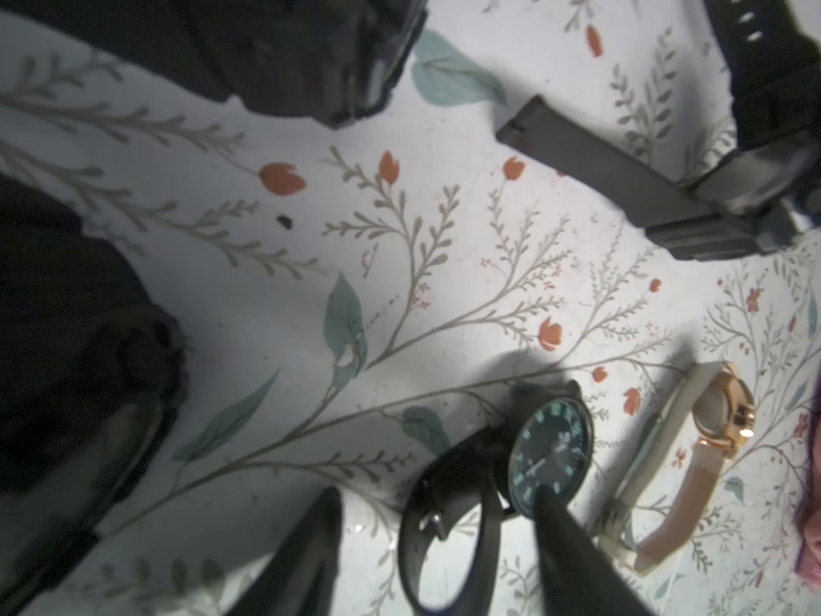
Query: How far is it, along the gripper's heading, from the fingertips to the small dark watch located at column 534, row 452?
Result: Approximately 0.7 in.
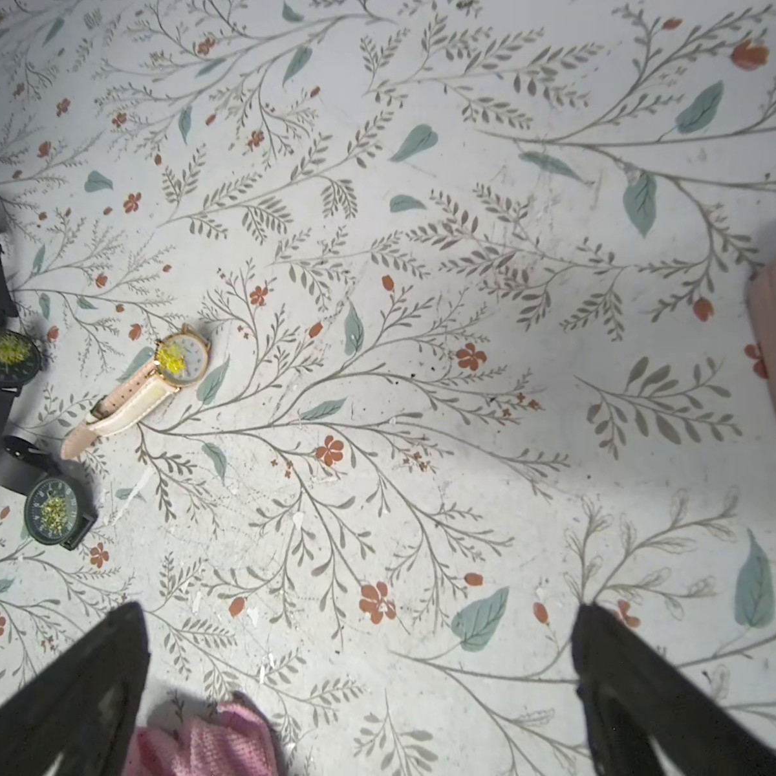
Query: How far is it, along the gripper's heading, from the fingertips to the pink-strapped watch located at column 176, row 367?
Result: Approximately 7.0 in.
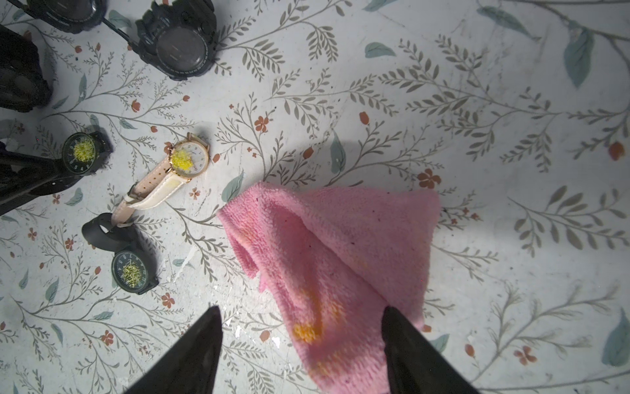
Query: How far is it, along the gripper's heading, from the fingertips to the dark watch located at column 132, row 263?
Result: Approximately 3.7 in.
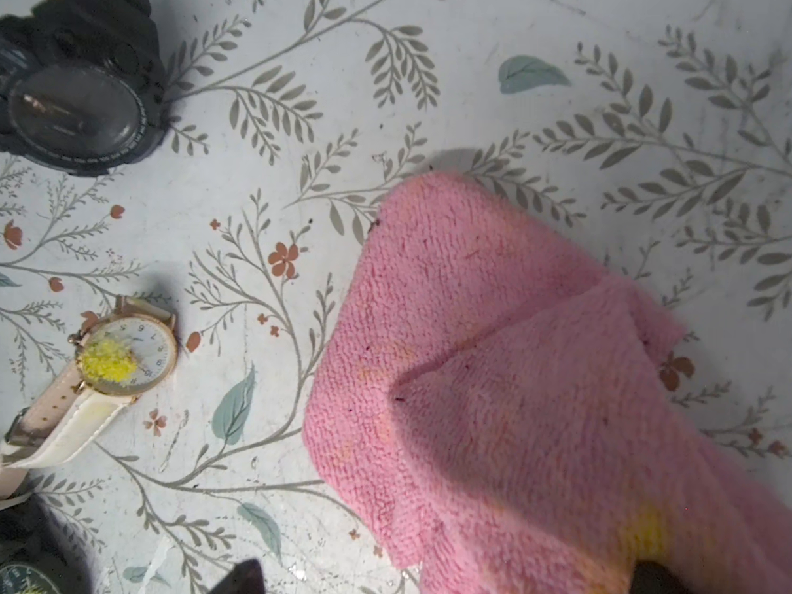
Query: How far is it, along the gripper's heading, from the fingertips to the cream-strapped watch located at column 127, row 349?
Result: Approximately 3.3 in.
